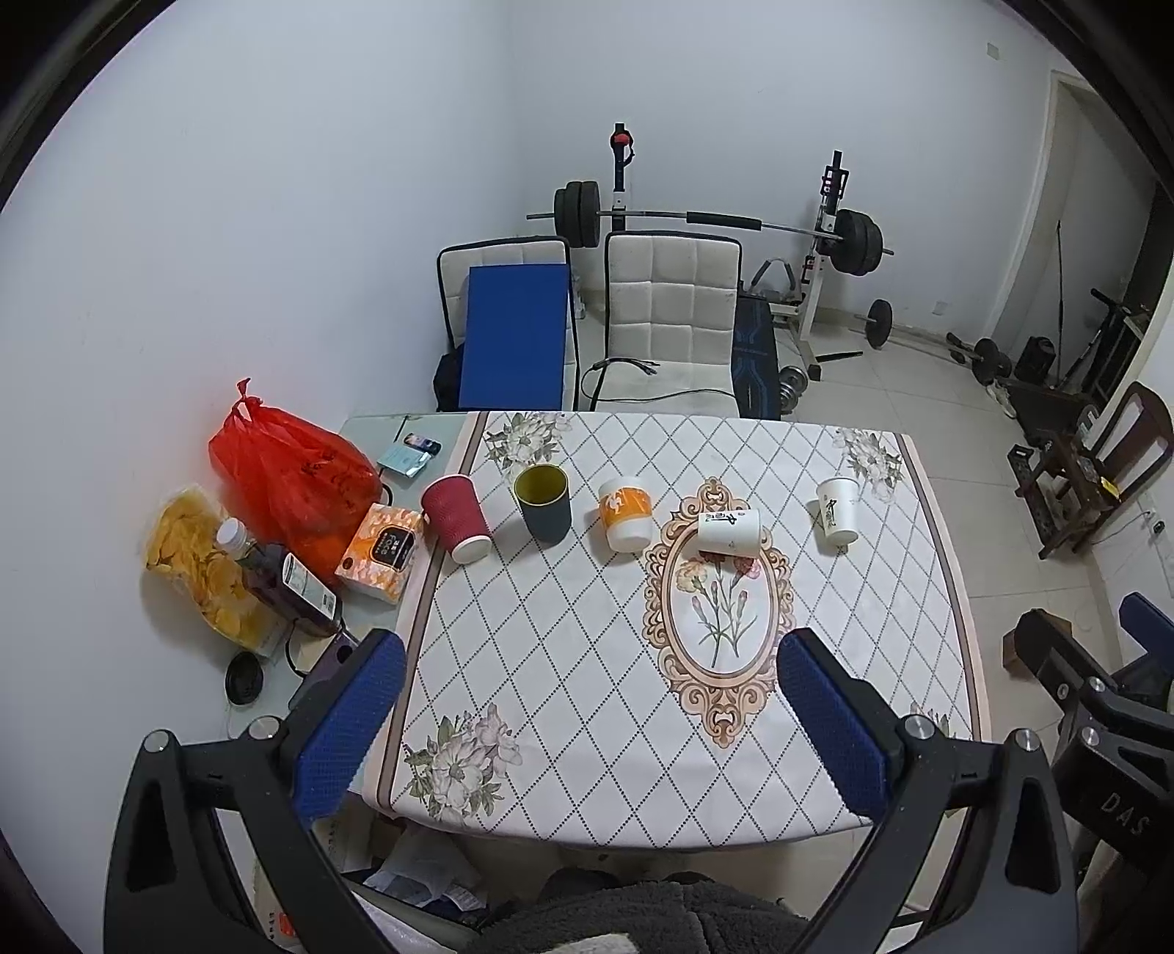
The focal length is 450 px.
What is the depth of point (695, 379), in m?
1.336
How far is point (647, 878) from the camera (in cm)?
82.5
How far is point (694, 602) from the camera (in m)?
0.596
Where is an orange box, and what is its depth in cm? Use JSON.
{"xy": [382, 551], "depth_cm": 60.8}
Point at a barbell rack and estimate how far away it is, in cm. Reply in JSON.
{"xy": [734, 221], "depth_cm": 162.4}
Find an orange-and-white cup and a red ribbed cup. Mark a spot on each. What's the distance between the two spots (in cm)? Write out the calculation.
Orange-and-white cup: pixel (626, 514), depth ≈ 60.8 cm
Red ribbed cup: pixel (456, 518), depth ≈ 61.9 cm
Offset across the image ≈ 23.8 cm
Depth offset = 61.9 - 60.8 = 1.1 cm
Straight-line distance = √(offset across the image² + depth offset²) = √(23.8² + 1.1²) = 23.8 cm
